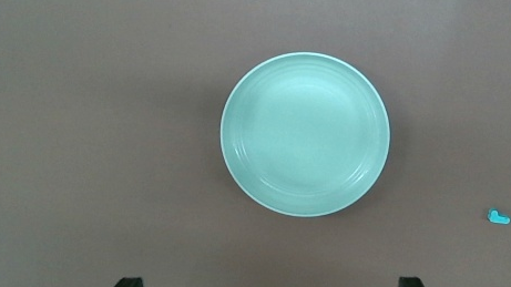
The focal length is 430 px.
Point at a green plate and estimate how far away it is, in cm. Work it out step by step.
Position in the image: (304, 130)
Edges: (245, 75), (363, 193)
Size in the image = sqrt((363 - 245)**2 + (193 - 75)**2) = 167 px
Physical size ~ 19.7 cm
Distance = focal length * physical size / size in the image = 430 * 19.7 / 167 = 50.7 cm
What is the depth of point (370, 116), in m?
0.509
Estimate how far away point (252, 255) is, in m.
0.565
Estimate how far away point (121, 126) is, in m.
0.534
